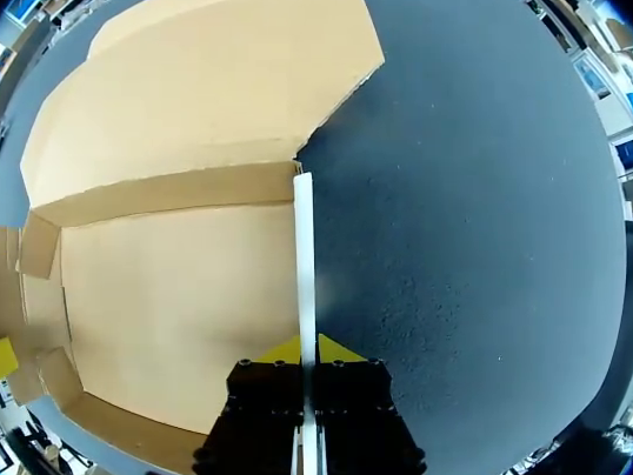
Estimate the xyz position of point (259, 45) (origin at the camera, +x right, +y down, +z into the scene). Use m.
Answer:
(-0.025, -0.086, 0.083)

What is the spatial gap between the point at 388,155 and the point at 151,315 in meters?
0.17

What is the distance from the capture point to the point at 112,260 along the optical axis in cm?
12.2

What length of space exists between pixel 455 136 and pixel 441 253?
0.07 metres

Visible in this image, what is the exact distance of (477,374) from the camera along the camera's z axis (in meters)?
0.11

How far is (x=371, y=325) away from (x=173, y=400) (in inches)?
4.98

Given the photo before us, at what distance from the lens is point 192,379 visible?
110mm

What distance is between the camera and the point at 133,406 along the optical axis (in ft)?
0.34

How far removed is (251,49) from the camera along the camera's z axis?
8.3cm

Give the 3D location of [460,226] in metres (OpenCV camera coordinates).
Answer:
(0.078, -0.007, 0.118)

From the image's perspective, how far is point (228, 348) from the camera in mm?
120

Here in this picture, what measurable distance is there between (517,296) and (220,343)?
7.18 inches

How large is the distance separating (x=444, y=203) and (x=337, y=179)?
2.31 inches

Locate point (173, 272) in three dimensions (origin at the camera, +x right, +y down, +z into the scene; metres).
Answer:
(-0.081, 0.019, 0.122)

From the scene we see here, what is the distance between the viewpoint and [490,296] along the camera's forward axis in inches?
4.55

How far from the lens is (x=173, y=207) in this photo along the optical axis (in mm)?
123

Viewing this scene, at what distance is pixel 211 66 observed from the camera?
83 mm

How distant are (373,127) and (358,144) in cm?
1.4
